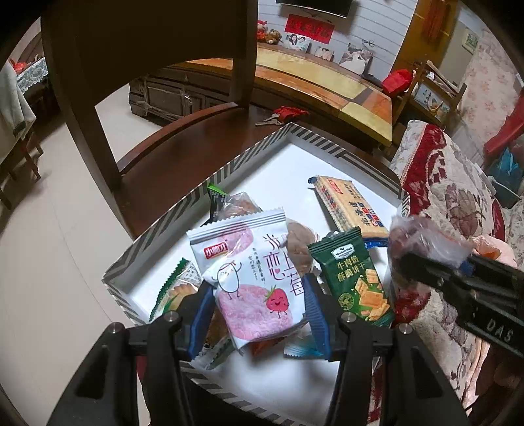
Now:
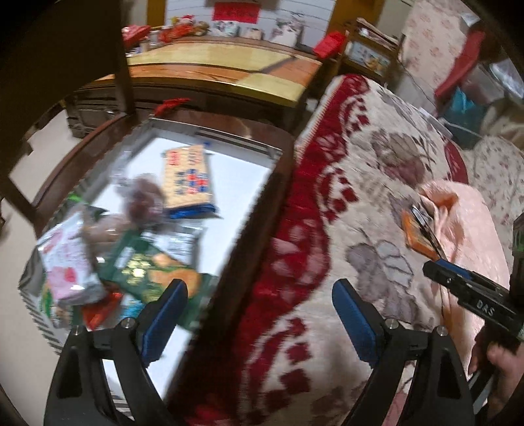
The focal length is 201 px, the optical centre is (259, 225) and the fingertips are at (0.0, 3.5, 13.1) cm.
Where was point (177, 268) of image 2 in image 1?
[376, 291]
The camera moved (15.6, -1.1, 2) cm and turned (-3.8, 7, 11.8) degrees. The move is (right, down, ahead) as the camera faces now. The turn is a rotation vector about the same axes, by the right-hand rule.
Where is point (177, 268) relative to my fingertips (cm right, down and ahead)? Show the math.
Match in image 1: (376, 291)
Lens distortion: too large to triangulate
Estimated depth ≈ 15.4 cm
Right of the camera ≈ -6.7 cm
Down from the camera ≈ 3.5 cm
Offset = (right, down, depth) - fingertips = (-6.7, 3.5, 15.4) - (0.0, 3.5, 13.1) = (-6.7, 0.0, 2.3) cm
If I closed now, would that point be between the fingertips? no
